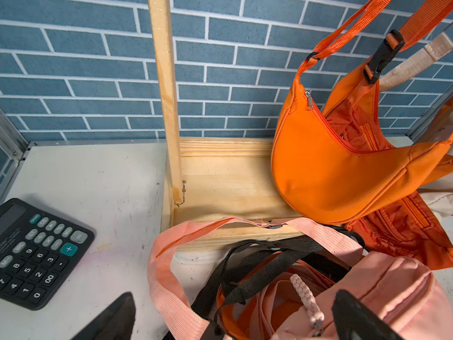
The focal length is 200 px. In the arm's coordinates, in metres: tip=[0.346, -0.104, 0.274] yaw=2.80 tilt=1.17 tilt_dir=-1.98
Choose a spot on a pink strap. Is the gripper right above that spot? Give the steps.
Pink strap: at (187, 325)
Spot straight below the gripper: (202, 338)
Gap right in the image ≈ -0.022 m
Gap up in the image ≈ 0.004 m
Image right, in the arm's axes = (cos(yaw), sin(yaw)) = (cos(2.80), sin(2.80)) = (-0.942, 0.335)
Image up, in the arm's axes = (-sin(yaw), cos(yaw)) = (-0.335, -0.942)
Move = gap right × image right + gap up × image up = -0.022 × (-0.942, 0.335) + 0.004 × (-0.335, -0.942) = (0.019, -0.011) m
Goal = tip + move = (0.346, -0.104) + (0.019, -0.011) = (0.365, -0.115) m
Length of the move = √(0.019² + (-0.011)²) = 0.022 m
Lined up (within 0.02 m)? 0.022 ≥ 0.02, so no
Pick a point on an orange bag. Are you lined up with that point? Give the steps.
Orange bag: at (361, 183)
Spot straight below the gripper: (202, 338)
Gap right in the image ≈ 0.223 m
Gap up in the image ≈ 0.177 m
Image right, in the arm's axes = (cos(yaw), sin(yaw)) = (cos(2.80), sin(2.80)) = (-0.942, 0.335)
Image up, in the arm's axes = (-sin(yaw), cos(yaw)) = (-0.335, -0.942)
Move = gap right × image right + gap up × image up = 0.223 × (-0.942, 0.335) + 0.177 × (-0.335, -0.942) = (-0.269, -0.092) m
Goal = tip + move = (0.346, -0.104) + (-0.269, -0.092) = (0.077, -0.196) m
Length of the move = √((-0.269)² + (-0.092)²) = 0.284 m
Lined up (within 0.02 m)? 0.284 ≥ 0.02, so no
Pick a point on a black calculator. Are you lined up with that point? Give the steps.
Black calculator: at (17, 255)
Spot straight below the gripper: (202, 338)
Gap right in the image ≈ -0.285 m
Gap up in the image ≈ 0.090 m
Image right, in the arm's axes = (cos(yaw), sin(yaw)) = (cos(2.80), sin(2.80)) = (-0.942, 0.335)
Image up, in the arm's axes = (-sin(yaw), cos(yaw)) = (-0.335, -0.942)
Move = gap right × image right + gap up × image up = -0.285 × (-0.942, 0.335) + 0.090 × (-0.335, -0.942) = (0.238, -0.180) m
Goal = tip + move = (0.346, -0.104) + (0.238, -0.180) = (0.584, -0.284) m
Length of the move = √(0.238² + (-0.180)²) = 0.298 m
Lined up (within 0.02 m)? 0.298 ≥ 0.02, so no
